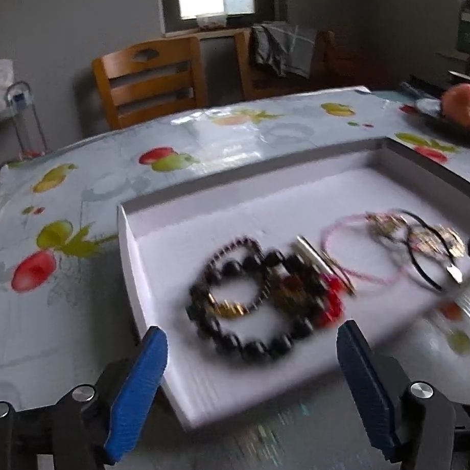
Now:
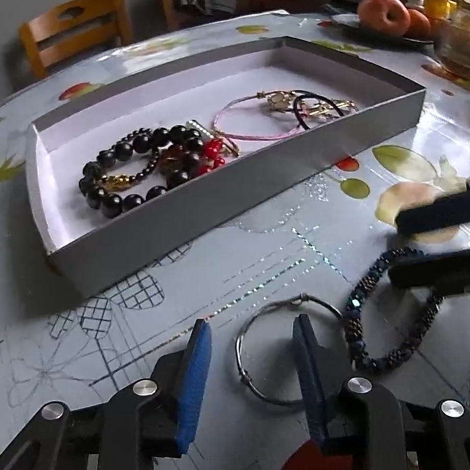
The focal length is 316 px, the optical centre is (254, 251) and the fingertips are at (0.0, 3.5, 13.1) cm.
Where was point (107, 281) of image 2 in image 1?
[227, 433]
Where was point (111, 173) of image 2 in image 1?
[219, 296]
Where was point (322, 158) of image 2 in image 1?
[434, 309]
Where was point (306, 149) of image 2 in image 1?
[422, 304]
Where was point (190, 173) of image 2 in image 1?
[314, 322]
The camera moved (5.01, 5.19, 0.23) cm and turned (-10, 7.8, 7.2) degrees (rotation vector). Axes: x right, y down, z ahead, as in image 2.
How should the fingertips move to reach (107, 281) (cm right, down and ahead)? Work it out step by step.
Same point in image 1: (227, 433)
Lens distortion: too large to triangulate
Estimated depth: about 14.2 cm
Right of the camera: about -7.2 cm
Down from the camera: about 1.5 cm
Offset = (right, down, depth) - fingertips = (-7.2, 1.5, 14.2) - (0.0, 3.5, 13.1) = (-7.2, -2.0, 1.1) cm
Between the fingers? no
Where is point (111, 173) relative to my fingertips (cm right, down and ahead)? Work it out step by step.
Same point in image 1: (219, 296)
Lens distortion: too large to triangulate
Estimated depth: about 20.6 cm
Right of the camera: about -10.3 cm
Down from the camera: about -5.6 cm
Offset = (right, down, depth) - fingertips = (-10.3, -5.6, 20.6) - (0.0, 3.5, 13.1) = (-10.3, -9.1, 7.5) cm
Between the fingers? no
